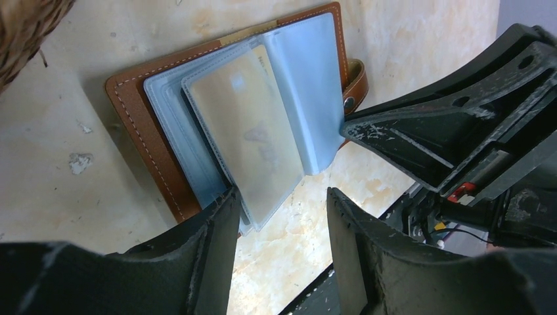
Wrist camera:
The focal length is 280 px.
1. At what distance from the camera does the point at (522,36) appear, in cm?
approximately 15.6 cm
2. At what distance from the camera does the point at (443,154) appear, in cm?
approximately 18.7 cm
3. At what distance from the camera does the point at (541,178) appear, in cm?
approximately 17.1 cm
4. At what distance from the camera does the point at (81,163) appear, in cm?
approximately 11.6 cm
5. At what distance from the camera does the point at (244,116) appear, in cm?
approximately 14.8 cm
6. At what distance from the camera does the point at (137,31) appear, in cm?
approximately 12.1 cm
7. How far does the camera sit from the point at (527,171), in cm?
approximately 15.9 cm
8. How much is the distance from the point at (443,154) to the point at (81,163), in cm?
approximately 20.2 cm
